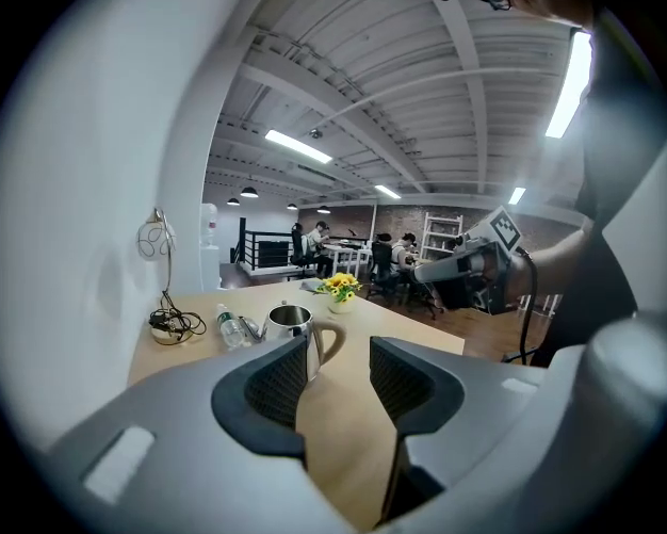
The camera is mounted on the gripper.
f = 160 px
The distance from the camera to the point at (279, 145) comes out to 2.72 m.
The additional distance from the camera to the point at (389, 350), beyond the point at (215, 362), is 0.02 m.
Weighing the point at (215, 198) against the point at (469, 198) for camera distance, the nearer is the point at (469, 198).
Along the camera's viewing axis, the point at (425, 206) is 4.40 m out.
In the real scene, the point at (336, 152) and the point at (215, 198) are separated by 4.27 m, point to point.
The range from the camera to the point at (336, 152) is 3.25 m.
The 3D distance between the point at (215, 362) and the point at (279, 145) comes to 3.82 m.
